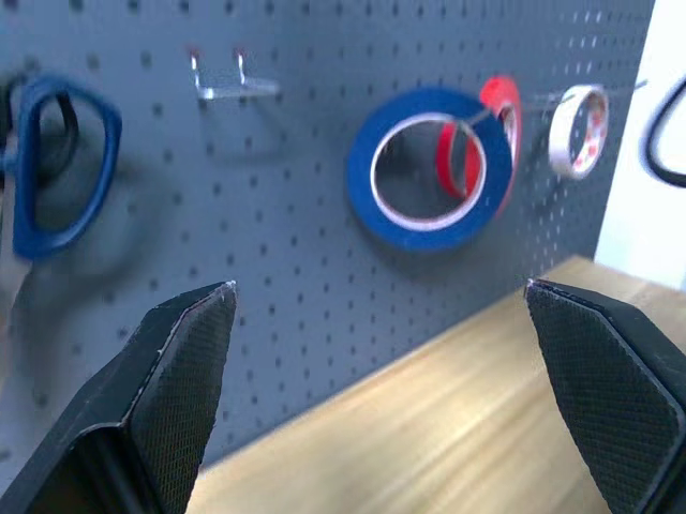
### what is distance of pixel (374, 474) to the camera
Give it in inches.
12.5in, roughly.

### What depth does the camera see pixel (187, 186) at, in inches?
It's roughly 10.1in from the lens.

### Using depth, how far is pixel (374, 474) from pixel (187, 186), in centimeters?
Roughly 24.8cm.

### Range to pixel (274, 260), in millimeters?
Depth: 315mm.

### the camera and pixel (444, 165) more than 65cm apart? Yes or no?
no

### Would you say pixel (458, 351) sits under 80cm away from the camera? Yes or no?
yes

